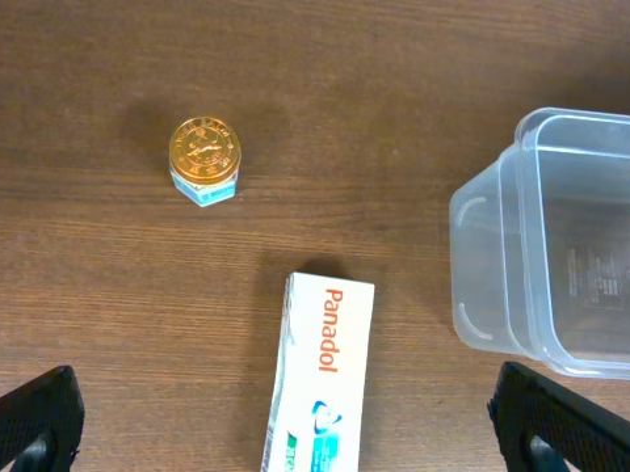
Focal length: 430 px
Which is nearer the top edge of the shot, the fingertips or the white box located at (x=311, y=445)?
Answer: The fingertips
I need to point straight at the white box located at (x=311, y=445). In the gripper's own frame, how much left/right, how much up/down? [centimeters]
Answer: Right by 1.1 centimeters, down by 13.0 centimeters
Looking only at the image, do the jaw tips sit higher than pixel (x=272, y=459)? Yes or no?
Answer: Yes
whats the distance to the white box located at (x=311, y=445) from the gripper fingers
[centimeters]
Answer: 15.7 centimeters
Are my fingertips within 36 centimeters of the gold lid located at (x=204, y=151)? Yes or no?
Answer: Yes
